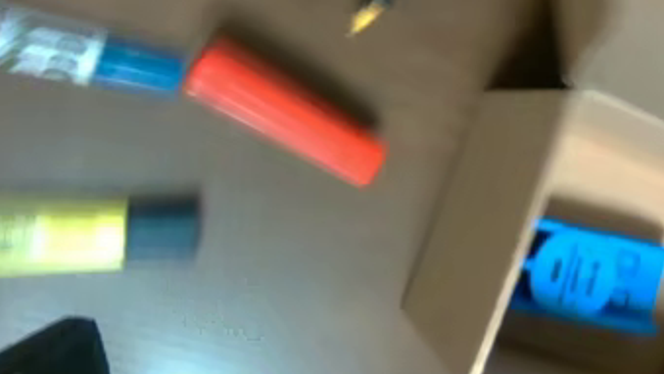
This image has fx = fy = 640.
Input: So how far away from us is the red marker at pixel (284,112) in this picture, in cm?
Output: Maybe 30.3 cm.
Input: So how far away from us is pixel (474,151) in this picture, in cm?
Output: Maybe 34.3 cm.
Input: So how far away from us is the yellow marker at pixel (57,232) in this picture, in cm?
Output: Maybe 31.4 cm.
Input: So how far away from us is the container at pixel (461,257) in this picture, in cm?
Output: Maybe 31.5 cm.
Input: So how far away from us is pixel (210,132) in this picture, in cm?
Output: Maybe 33.3 cm.
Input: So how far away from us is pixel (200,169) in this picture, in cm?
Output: Maybe 33.5 cm.
